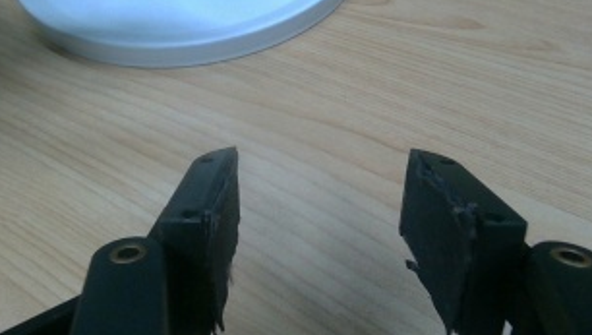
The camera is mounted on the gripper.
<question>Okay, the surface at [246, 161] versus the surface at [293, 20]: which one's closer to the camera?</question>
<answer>surface at [246, 161]</answer>
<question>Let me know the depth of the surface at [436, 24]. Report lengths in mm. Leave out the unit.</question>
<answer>221</answer>
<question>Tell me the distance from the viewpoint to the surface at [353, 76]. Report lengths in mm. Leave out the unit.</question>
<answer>200</answer>
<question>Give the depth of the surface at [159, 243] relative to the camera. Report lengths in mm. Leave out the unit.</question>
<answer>72</answer>
